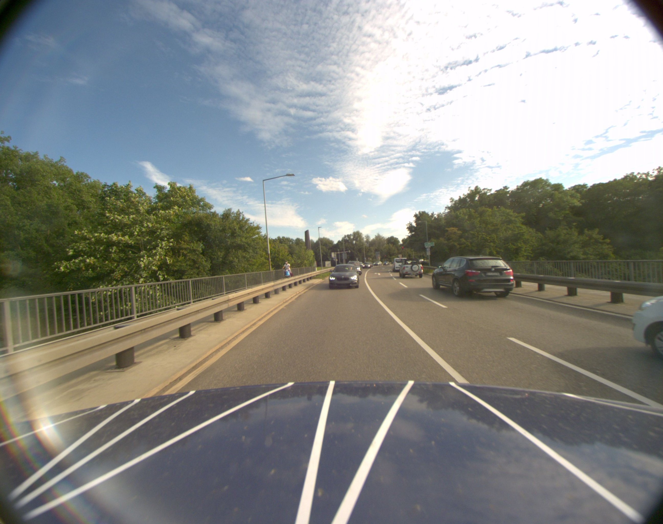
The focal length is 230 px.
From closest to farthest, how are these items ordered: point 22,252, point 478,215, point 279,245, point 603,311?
point 603,311 → point 22,252 → point 279,245 → point 478,215

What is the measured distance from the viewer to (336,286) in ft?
43.5

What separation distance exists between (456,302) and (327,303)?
4999 mm

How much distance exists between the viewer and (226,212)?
21285 millimetres

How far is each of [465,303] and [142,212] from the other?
60.8 ft

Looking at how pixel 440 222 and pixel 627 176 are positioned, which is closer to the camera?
pixel 440 222

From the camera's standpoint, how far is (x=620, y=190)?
43.5 metres

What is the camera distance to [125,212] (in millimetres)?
14616

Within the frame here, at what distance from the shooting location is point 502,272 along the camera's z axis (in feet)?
26.6

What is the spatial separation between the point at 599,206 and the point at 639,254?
15.4m

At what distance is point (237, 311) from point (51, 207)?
2801 centimetres

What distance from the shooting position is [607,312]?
21.1 ft

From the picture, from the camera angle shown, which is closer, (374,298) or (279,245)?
(374,298)

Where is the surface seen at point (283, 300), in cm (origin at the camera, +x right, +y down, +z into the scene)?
(-213, 155, 1013)

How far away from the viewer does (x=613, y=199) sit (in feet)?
158

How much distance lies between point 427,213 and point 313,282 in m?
45.3

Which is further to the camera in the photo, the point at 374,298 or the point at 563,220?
the point at 563,220

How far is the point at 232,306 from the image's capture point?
20.5 ft

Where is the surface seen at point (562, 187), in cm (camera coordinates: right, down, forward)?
(4464, -1485, 4518)

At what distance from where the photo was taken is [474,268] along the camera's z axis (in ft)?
27.6

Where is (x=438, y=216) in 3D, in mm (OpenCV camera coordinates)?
(22967, -10404, 50790)

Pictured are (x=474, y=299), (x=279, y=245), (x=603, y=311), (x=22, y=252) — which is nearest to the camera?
(x=603, y=311)

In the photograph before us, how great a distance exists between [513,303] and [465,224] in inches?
1263
